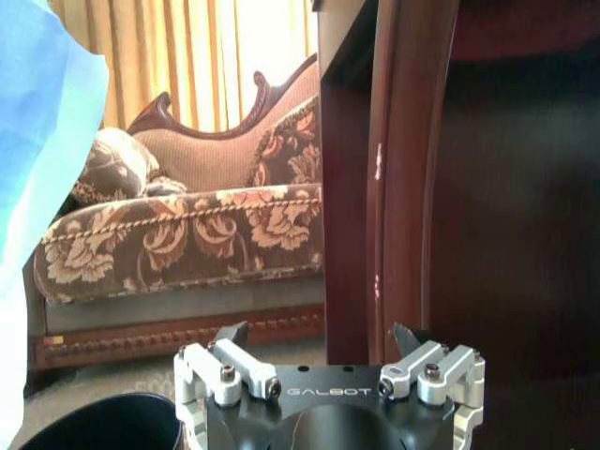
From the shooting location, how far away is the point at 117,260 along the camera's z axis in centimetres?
91.3

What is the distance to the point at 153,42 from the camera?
2339 millimetres

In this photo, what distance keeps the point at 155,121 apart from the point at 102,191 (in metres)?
0.900

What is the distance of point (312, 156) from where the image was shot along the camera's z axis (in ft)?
5.246

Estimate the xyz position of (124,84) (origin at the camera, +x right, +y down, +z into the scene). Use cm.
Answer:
(-139.5, -85.0, 235.8)

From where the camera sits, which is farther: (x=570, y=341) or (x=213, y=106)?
(x=213, y=106)

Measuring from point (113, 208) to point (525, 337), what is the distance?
120.2 centimetres

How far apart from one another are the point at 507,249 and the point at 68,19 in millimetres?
2934

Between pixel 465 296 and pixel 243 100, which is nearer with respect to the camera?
pixel 465 296

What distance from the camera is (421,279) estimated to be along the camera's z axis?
341 millimetres

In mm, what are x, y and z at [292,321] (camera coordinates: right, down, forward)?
(-36, 240, 1077)

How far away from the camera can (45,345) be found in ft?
3.179

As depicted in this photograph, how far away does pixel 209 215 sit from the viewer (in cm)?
95.5

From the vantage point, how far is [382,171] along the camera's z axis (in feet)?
1.082

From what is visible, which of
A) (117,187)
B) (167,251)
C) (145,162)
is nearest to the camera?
(167,251)

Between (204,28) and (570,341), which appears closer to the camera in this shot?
(570,341)

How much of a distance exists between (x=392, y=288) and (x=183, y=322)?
0.871 m

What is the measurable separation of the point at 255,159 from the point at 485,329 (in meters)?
1.189

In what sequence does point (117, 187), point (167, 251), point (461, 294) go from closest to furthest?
point (461, 294), point (167, 251), point (117, 187)

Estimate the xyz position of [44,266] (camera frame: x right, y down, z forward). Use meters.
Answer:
(-0.760, 0.080, 0.888)

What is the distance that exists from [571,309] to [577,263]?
0.293 ft

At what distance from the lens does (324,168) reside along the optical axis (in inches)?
26.65

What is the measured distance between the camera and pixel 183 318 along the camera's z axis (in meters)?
1.036
